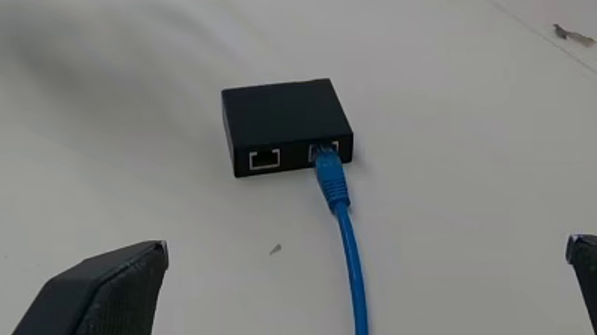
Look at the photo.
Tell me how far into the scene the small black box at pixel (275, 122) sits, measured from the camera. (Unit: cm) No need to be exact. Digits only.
25
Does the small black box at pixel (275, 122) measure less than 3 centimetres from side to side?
no
